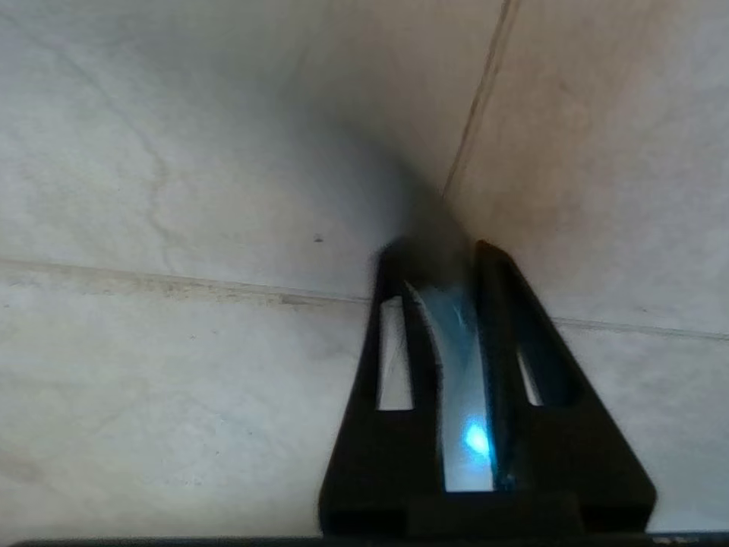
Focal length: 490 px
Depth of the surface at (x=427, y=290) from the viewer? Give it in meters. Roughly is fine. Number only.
0.12
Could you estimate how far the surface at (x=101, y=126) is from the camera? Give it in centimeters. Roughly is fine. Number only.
10
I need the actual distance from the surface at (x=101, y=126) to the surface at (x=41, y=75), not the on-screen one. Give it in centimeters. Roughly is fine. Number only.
1
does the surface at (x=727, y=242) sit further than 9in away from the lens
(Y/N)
N
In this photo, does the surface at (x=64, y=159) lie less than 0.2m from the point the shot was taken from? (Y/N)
Y
